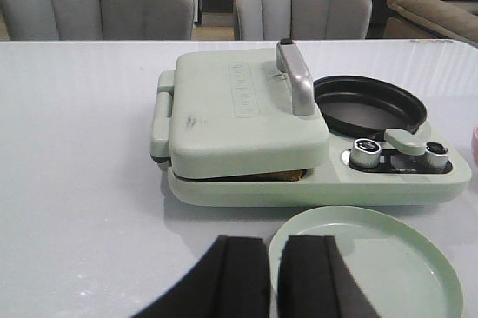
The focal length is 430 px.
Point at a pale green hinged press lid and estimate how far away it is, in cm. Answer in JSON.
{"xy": [246, 118], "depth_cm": 44.5}
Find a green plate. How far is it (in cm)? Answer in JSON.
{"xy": [402, 273], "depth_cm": 42.5}
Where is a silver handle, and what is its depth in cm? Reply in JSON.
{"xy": [290, 62], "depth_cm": 46.6}
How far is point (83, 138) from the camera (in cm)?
56.8
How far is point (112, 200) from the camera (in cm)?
47.4
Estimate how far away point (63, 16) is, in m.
1.165
